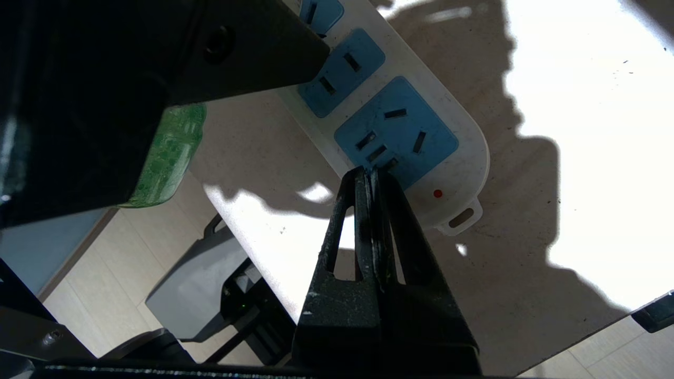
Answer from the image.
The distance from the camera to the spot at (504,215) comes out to one hundred twenty-eight millimetres.
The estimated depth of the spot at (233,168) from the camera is one hundred sixty-seven millimetres.
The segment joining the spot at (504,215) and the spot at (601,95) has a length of fifty-three millimetres.
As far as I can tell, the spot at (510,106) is one hundred twenty-six millimetres from the camera.
